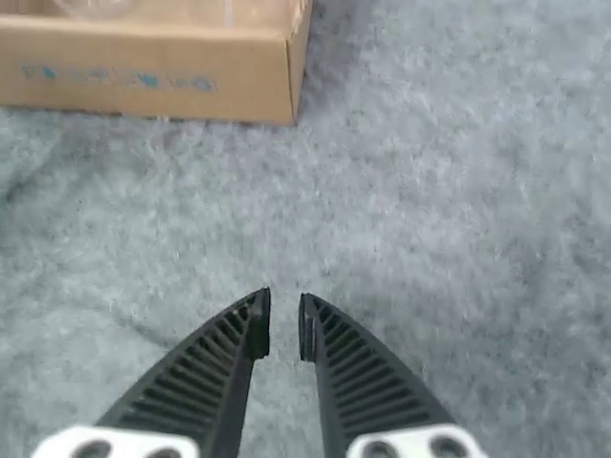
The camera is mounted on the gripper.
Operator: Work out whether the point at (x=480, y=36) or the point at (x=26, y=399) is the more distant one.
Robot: point at (x=480, y=36)
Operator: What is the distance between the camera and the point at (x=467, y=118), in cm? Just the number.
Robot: 21.0
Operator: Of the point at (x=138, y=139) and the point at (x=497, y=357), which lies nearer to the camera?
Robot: point at (x=497, y=357)
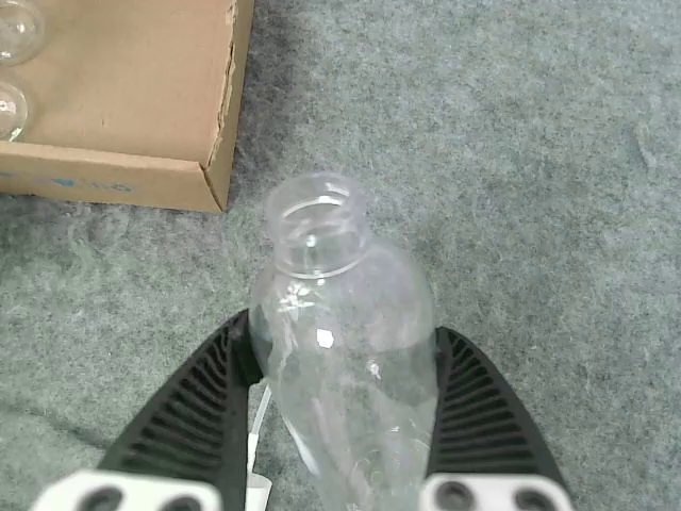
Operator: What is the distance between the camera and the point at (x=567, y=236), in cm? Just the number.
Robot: 24.8
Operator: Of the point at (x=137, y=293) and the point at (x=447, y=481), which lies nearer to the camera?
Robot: point at (x=447, y=481)
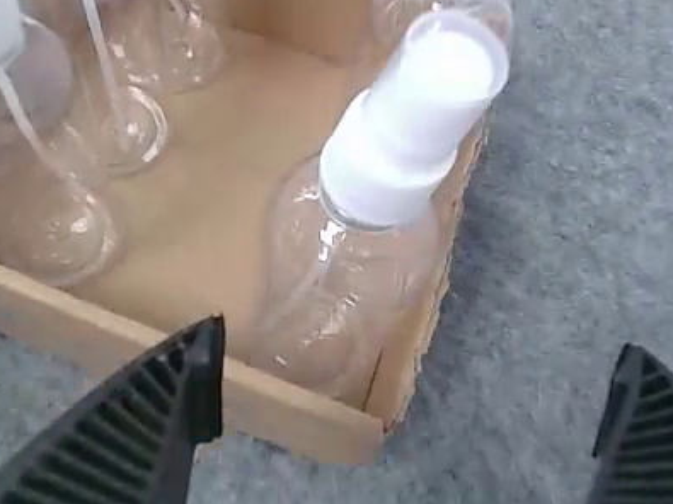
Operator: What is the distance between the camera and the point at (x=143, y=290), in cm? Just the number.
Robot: 25.1
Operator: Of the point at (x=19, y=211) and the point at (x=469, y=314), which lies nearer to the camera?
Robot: point at (x=19, y=211)
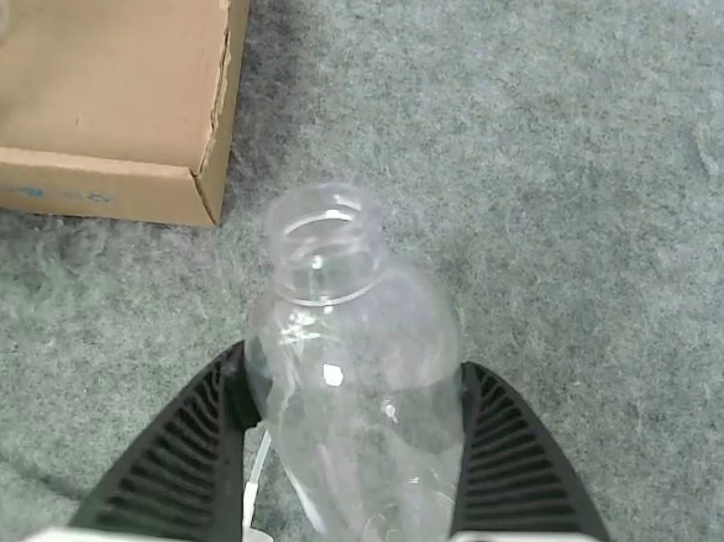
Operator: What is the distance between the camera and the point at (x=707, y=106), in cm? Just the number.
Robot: 27.3
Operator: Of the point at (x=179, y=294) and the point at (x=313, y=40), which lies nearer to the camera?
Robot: point at (x=179, y=294)
